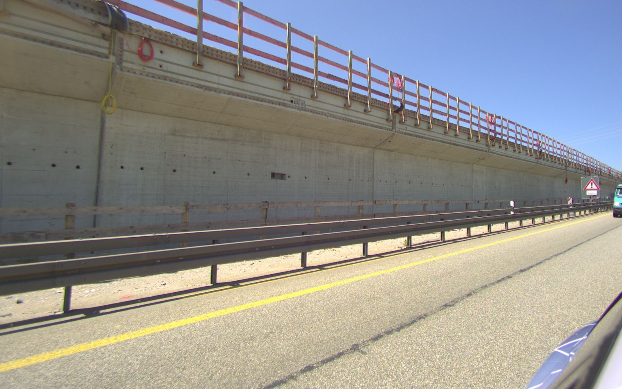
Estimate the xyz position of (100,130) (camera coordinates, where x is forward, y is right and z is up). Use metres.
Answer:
(7.58, -4.86, 1.37)

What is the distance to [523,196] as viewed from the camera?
26.2m

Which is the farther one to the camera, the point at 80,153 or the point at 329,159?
the point at 329,159

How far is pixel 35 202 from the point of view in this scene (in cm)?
681

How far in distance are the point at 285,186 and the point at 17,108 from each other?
22.6ft

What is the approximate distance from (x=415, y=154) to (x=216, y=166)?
34.5 ft

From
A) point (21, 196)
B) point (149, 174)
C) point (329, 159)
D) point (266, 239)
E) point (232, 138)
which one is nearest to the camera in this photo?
point (21, 196)

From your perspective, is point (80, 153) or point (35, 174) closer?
point (35, 174)

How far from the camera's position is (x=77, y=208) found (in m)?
5.98

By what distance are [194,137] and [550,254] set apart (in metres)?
9.62

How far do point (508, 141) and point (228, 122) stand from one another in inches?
787

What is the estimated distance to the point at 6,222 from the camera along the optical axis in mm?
6485

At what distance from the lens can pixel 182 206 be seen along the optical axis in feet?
23.6

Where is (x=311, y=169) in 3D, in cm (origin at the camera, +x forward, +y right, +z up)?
(1160, 18, 75)

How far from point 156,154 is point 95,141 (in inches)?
52.5

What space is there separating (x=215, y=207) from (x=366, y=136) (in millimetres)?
7376

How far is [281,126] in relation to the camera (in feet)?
34.3

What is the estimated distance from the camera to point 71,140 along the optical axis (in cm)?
722

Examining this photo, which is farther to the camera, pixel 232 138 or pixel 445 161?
pixel 445 161

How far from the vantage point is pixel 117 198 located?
25.1ft

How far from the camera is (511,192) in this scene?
24.4 m

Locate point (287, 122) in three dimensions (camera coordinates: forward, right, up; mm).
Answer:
(10325, -626, 2107)

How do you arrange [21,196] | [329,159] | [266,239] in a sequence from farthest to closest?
[329,159], [266,239], [21,196]
